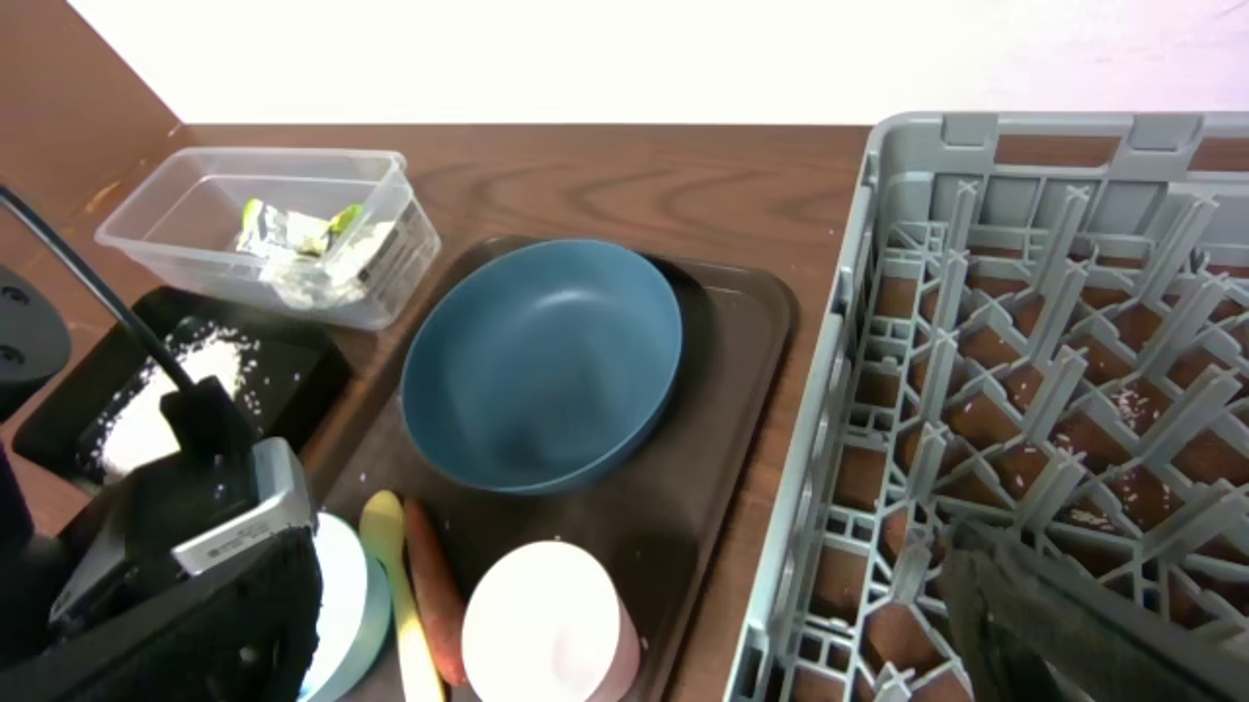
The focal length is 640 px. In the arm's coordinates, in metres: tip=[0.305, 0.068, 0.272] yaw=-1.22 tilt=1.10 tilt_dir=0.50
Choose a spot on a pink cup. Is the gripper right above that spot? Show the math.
Pink cup: at (553, 652)
Going straight down, the gripper lands: below the picture
Error right in the picture ~ -0.086 m
Error up in the picture ~ 0.032 m
Picture right, in the arm's axes = (cos(yaw), sin(yaw)) = (cos(-1.22), sin(-1.22)) = (0.344, -0.939)
Picture up, in the arm's axes = (-sin(yaw), cos(yaw)) = (0.939, 0.344)
Move = error right * picture right + error up * picture up = -0.086 * (0.344, -0.939) + 0.032 * (0.939, 0.344) = (0.000, 0.092) m
Target = tip + move = (0.305, 0.068) + (0.000, 0.092) = (0.305, 0.160) m
Distance to move = sqrt(0.000**2 + 0.092**2) = 0.092 m
Lined up (within 0.02 m)? 0.092 >= 0.02, so no
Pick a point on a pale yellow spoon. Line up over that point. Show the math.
Pale yellow spoon: at (383, 509)
Going straight down, the gripper lands: below the picture
Error right in the picture ~ -0.248 m
Error up in the picture ~ 0.145 m
Picture right, in the arm's axes = (cos(yaw), sin(yaw)) = (cos(-1.22), sin(-1.22)) = (0.344, -0.939)
Picture up, in the arm's axes = (-sin(yaw), cos(yaw)) = (0.939, 0.344)
Move = error right * picture right + error up * picture up = -0.248 * (0.344, -0.939) + 0.145 * (0.939, 0.344) = (0.051, 0.283) m
Target = tip + move = (0.305, 0.068) + (0.051, 0.283) = (0.356, 0.351) m
Distance to move = sqrt(0.051**2 + 0.283**2) = 0.288 m
Lined up before moving (within 0.02 m)? 0.288 >= 0.02, so no
